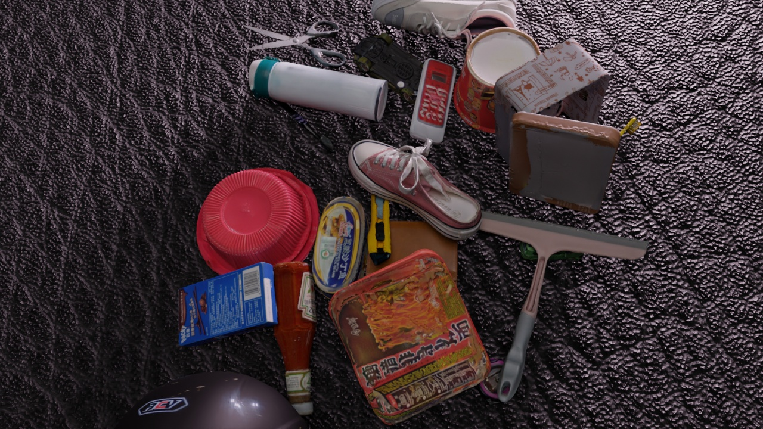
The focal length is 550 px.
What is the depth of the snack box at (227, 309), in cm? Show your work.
Opposite edges: (180, 316), (274, 293)
Actual size parallel to the image plane ≈ 13.6 cm
Size in the image = sqrt((274 - 180)^2 + (316 - 293)^2) = 97 px
Depth = focal length * actual size / size in the image = 550 * 13.6 / 97 = 77.1 cm
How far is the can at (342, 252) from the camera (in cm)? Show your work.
Opposite edges: (343, 196), (330, 297)
Actual size parallel to the image plane ≈ 14.9 cm
Size in the image = sqrt((343 - 330)^2 + (297 - 196)^2) = 102 px
Depth = focal length * actual size / size in the image = 550 * 14.9 / 102 = 80.3 cm
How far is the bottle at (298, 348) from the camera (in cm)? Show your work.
Opposite edges: (299, 261), (299, 414)
Actual size parallel to the image plane ≈ 21.1 cm
Size in the image = 414 - 261 = 153 px
Depth = focal length * actual size / size in the image = 550 * 21.1 / 153 = 75.8 cm
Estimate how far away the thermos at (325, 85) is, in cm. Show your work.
Opposite edges: (247, 75), (386, 102)
Actual size parallel to the image plane ≈ 22.9 cm
Size in the image = sqrt((386 - 247)^2 + (102 - 75)^2) = 142 px
Depth = focal length * actual size / size in the image = 550 * 22.9 / 142 = 88.7 cm
